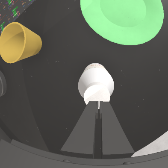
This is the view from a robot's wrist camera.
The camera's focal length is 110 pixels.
Tell me the horizontal and vertical moves to align the end effector with the cup. In cm, please. Positive means left and down. -> 19.6, -5.0
Give me the depth of the cup. In cm, please. -> 18.3
Figure out whether the plate at pixel <122, 8> lies left or right of the hand. -> right
sideways offset the bottle vs gripper
In cm, please. Use signs: + is left. -> 0.3
Vertically, in the tool's frame, how far is it from the tool tip's line to the bottle, in cm? Use signs: + is down. -> -0.7
In gripper-forward terms, how far away is the plate at pixel <122, 8> from the tips, in cm? -> 19.0
Need the vertical delta between the gripper's pointing axis and the plate at pixel <122, 8> in end-effector coordinates. In cm, please. Positive means down. -> -11.0
what's the forward distance to the bottle from the fingertips along the gripper's pointing direction
In cm, please. -> 1.8
